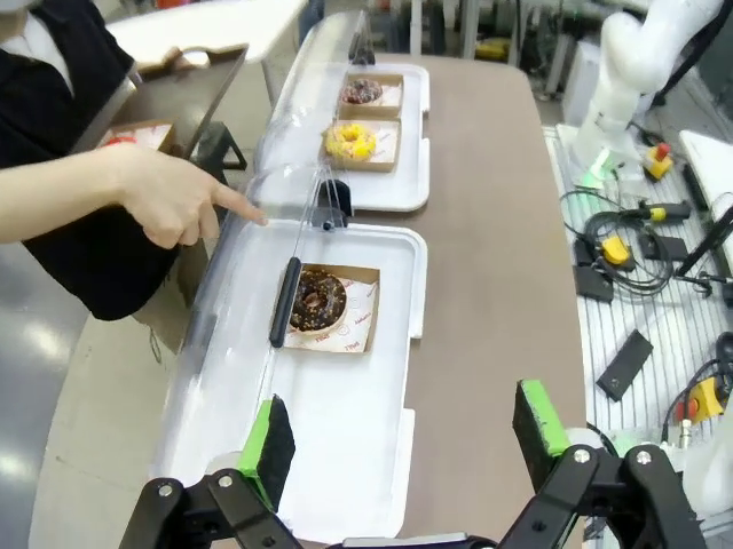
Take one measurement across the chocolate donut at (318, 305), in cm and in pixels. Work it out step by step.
Real size ≈ 8.9 cm
Edge pixels: (312, 333), (327, 273)
Size in pixels = √((327 − 312)² + (333 − 273)²) = 62 px
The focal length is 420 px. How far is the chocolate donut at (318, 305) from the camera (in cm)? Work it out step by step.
Distance = focal length × real size / size in pixels = 420 × 8.9 / 62 = 60.3 cm
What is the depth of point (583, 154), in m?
0.90
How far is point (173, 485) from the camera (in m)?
0.10
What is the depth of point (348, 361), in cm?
55.1
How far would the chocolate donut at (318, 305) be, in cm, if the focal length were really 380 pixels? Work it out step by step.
Distance = focal length × real size / size in pixels = 380 × 8.9 / 62 = 54.5 cm
